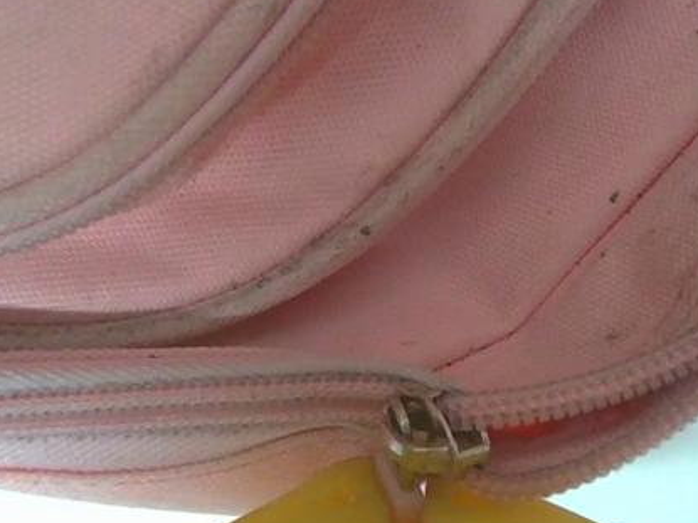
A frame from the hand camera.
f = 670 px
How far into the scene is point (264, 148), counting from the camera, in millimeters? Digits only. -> 80
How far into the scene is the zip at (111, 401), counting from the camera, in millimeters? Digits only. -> 84
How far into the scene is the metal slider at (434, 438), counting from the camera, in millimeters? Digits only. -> 81
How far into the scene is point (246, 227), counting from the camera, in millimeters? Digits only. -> 82
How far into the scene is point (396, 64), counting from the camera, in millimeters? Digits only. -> 77
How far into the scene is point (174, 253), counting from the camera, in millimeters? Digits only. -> 82
